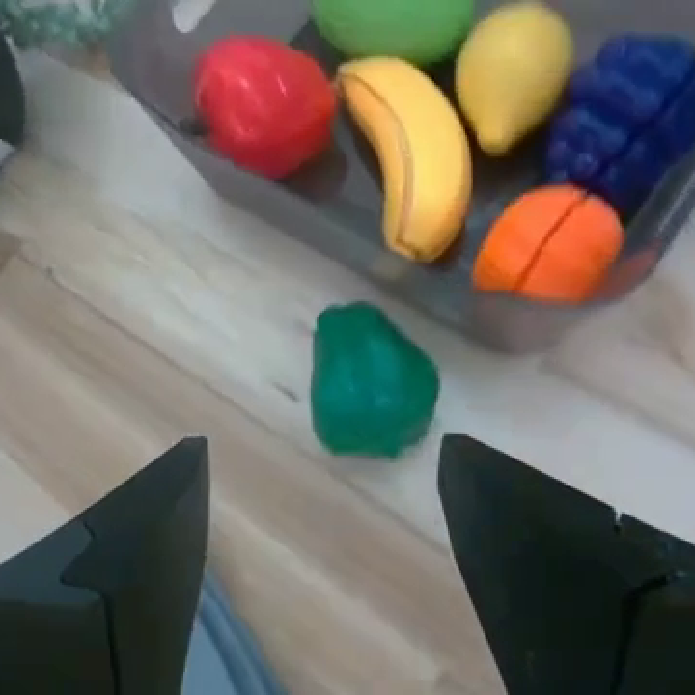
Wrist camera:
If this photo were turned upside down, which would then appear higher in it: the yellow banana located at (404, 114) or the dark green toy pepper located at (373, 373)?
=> the dark green toy pepper
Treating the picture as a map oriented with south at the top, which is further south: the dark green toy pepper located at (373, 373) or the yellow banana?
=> the yellow banana
